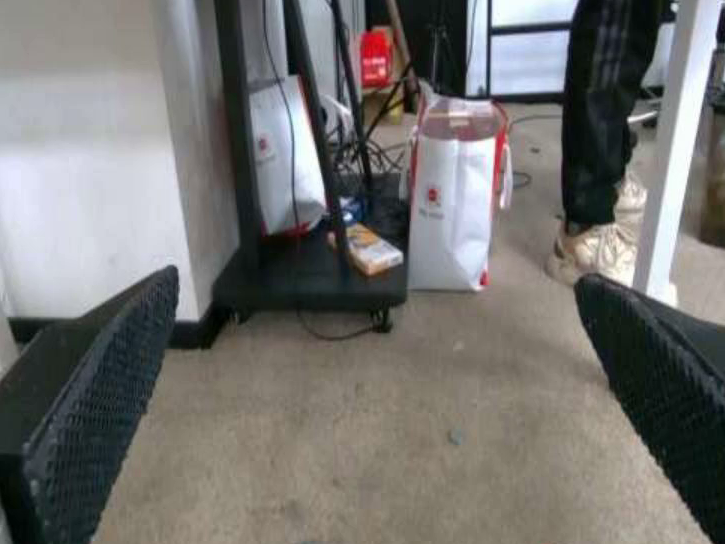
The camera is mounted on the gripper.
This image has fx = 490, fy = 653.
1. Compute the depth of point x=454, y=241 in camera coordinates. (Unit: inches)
42.5
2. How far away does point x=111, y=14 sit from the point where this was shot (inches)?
31.4
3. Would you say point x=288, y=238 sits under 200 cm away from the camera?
Yep
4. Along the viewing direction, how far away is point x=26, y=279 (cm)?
98.3
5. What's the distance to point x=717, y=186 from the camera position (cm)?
124.0
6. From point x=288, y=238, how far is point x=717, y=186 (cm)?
107.1
